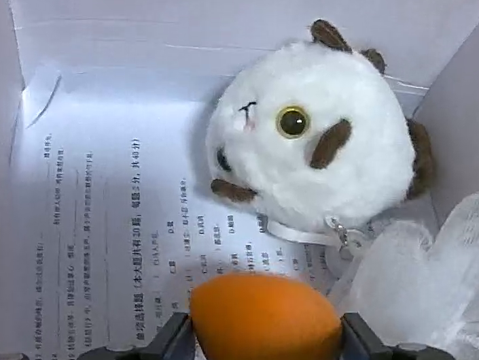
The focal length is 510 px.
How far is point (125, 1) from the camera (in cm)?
16.9
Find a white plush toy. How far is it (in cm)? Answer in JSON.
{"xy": [314, 143], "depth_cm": 16.6}
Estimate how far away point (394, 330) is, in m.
0.153
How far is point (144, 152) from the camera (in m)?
0.213
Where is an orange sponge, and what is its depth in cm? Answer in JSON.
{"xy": [268, 334], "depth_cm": 13.2}
